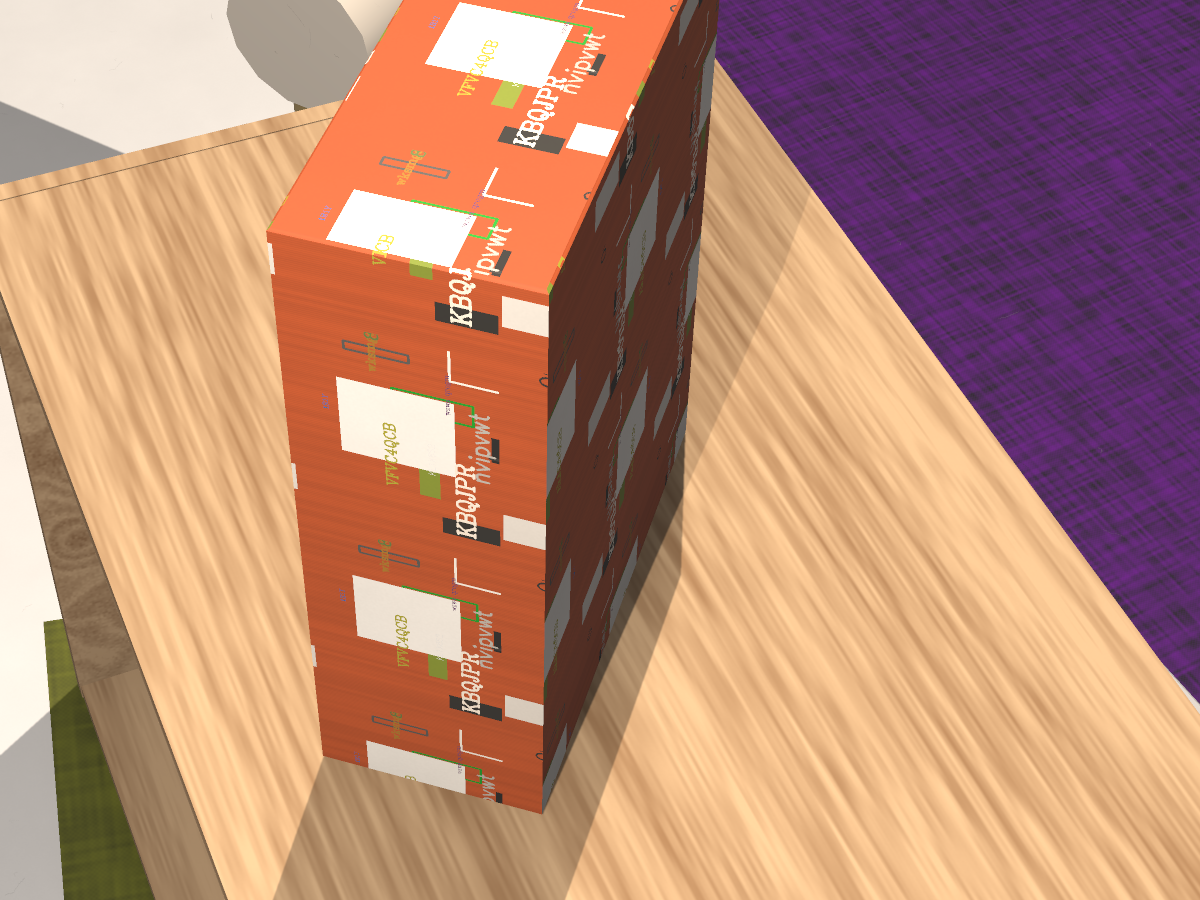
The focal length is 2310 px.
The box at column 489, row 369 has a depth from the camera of 53.0 centimeters.
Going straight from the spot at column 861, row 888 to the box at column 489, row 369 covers 20.6 centimeters.
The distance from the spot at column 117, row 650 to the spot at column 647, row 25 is 54.4 centimeters.
